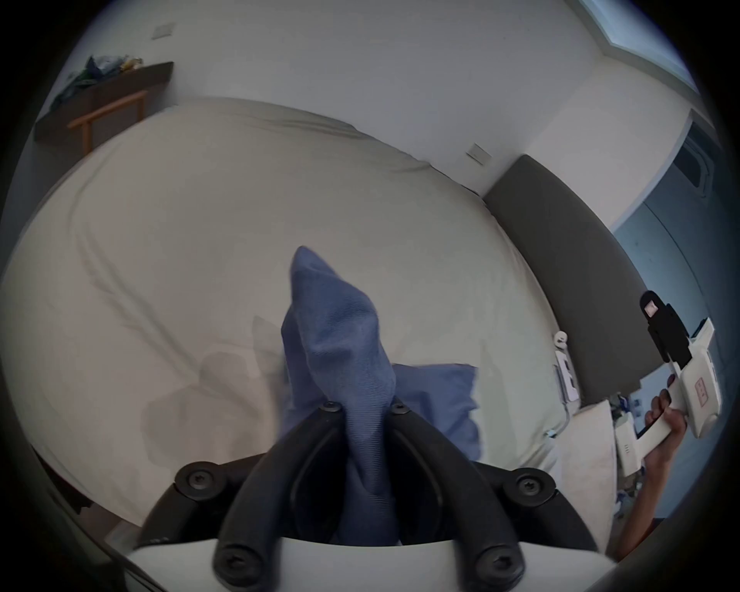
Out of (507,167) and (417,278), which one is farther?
(507,167)

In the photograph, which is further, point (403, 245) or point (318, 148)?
point (318, 148)

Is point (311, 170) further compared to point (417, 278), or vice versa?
point (311, 170)

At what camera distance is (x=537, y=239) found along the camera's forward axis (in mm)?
970

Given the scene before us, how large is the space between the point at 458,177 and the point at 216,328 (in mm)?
1593

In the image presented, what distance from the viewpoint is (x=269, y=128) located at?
59.1cm

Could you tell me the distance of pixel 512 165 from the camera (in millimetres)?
1144

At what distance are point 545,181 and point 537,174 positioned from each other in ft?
0.29

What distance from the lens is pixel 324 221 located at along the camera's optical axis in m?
0.42

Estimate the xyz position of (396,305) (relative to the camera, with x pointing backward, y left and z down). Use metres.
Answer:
(-0.383, -0.046, 0.014)

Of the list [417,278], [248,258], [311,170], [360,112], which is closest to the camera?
[248,258]

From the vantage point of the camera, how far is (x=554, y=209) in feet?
2.85

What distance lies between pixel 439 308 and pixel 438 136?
120.4 centimetres

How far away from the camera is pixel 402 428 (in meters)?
0.08

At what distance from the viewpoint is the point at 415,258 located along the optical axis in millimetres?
495

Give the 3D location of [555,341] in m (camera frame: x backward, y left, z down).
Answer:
(-0.695, -0.780, 0.185)

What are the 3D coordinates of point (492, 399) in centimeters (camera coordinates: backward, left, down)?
(-36.9, -24.8, 20.7)

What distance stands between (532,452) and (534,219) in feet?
3.92

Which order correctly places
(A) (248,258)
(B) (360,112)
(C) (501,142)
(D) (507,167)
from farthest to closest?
(D) (507,167) > (C) (501,142) > (B) (360,112) > (A) (248,258)

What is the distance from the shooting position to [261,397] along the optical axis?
0.683ft

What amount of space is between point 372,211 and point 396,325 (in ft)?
1.03

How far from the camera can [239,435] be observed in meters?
0.17

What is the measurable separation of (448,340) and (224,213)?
0.47 m
